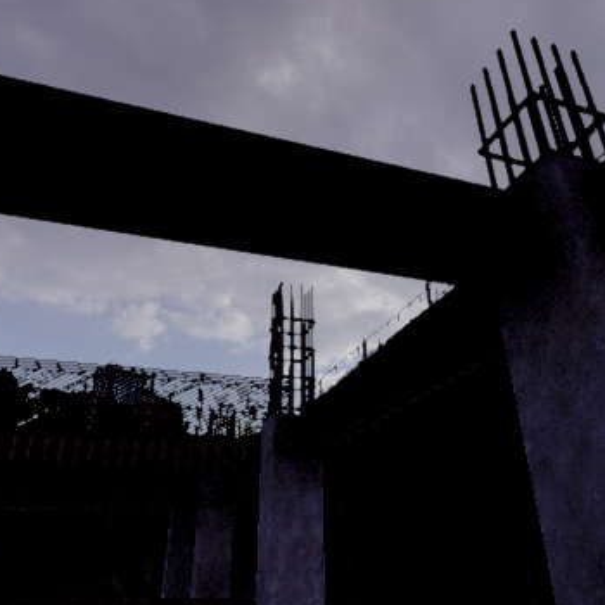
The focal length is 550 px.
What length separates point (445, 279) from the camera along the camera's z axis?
8.53 feet

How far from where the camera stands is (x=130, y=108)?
6.87 feet

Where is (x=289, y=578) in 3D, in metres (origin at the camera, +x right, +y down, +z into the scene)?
(-0.11, 2.89, 6.20)

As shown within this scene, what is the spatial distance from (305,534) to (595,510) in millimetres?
4751

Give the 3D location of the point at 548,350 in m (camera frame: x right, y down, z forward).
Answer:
(1.12, 0.20, 2.46)

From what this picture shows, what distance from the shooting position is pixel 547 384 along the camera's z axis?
2.45 metres

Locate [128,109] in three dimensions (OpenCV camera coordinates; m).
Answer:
(-0.66, -0.75, 2.10)

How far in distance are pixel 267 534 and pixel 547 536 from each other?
4624 mm

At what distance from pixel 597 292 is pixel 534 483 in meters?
0.89

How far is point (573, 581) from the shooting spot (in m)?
2.23

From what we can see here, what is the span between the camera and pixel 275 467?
261 inches

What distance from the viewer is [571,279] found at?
2366 millimetres

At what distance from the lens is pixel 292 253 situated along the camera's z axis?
2379 mm

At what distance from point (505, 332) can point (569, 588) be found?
111 cm

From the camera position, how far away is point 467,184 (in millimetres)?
2512

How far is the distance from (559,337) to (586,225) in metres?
0.53

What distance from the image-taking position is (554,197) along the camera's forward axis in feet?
8.25
